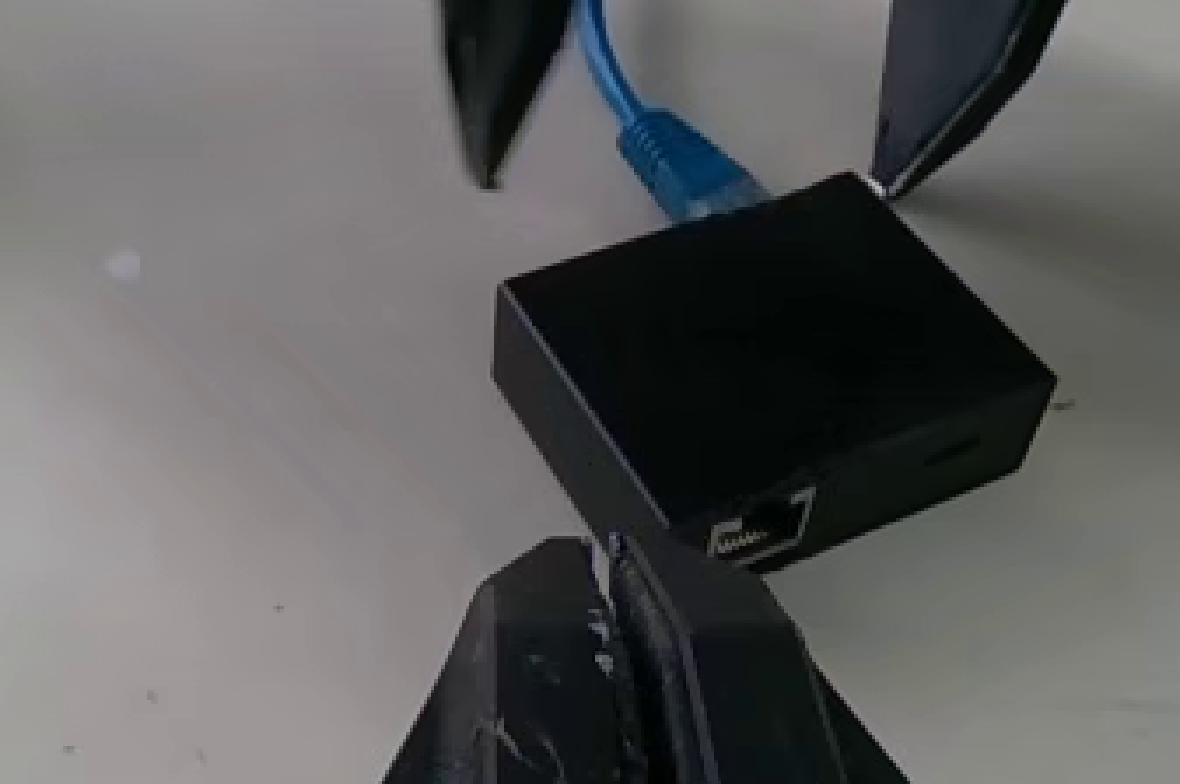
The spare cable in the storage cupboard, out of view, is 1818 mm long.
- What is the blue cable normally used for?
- It is normally used to connect devices to a wired network.
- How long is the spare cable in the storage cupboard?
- 1818 mm
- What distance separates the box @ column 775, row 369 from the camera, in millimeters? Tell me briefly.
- 165 millimetres.
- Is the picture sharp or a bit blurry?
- A bit blurry
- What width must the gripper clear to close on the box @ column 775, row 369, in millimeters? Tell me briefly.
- I'd estimate 57 millimetres.
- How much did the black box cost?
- Can't tell from the photo
